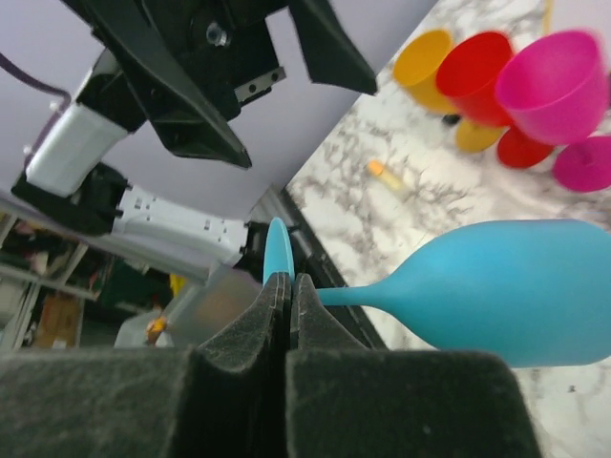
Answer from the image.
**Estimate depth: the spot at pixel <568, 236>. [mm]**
179 millimetres.

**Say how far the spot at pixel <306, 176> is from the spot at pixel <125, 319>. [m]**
Roughly 2.503 metres in a straight line.

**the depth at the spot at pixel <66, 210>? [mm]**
The camera is 486 millimetres from the spot at pixel <66, 210>.

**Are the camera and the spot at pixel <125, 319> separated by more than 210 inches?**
no

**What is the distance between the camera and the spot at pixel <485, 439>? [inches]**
Maybe 1.1 inches.

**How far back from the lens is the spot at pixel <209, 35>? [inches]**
It's about 9.5 inches away.

